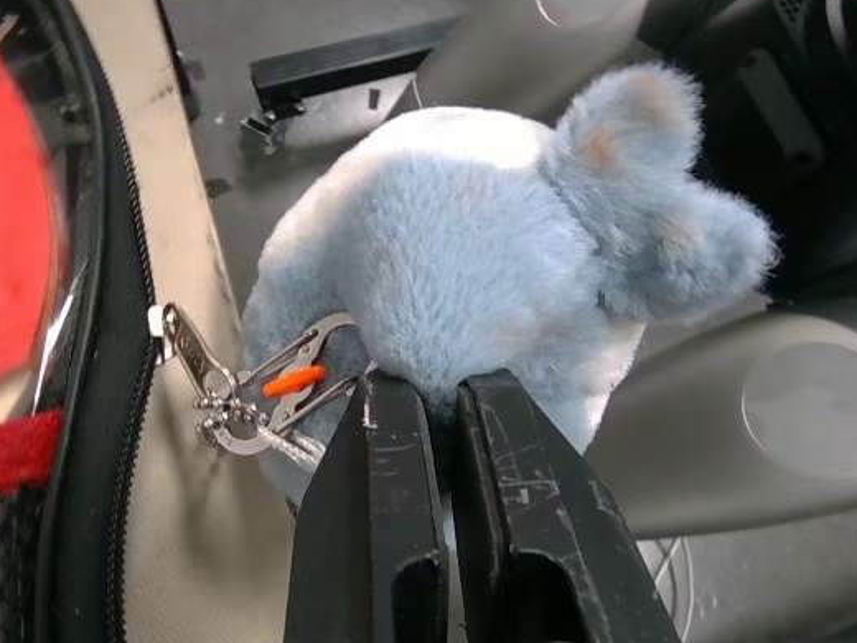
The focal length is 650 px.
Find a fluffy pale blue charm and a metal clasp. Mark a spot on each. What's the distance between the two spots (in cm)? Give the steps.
Fluffy pale blue charm: pixel (480, 238), depth ≈ 9.3 cm
Metal clasp: pixel (234, 401), depth ≈ 11.2 cm
Gap in the image plane ≈ 4.7 cm
Depth gap = 11.2 - 9.3 = 1.9 cm
Straight-line distance = √(gap in the image plane² + depth gap²) = √(4.7² + 1.9²) = 5.1 cm
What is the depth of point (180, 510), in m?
0.138
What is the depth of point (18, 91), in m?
0.153
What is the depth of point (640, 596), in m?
0.058
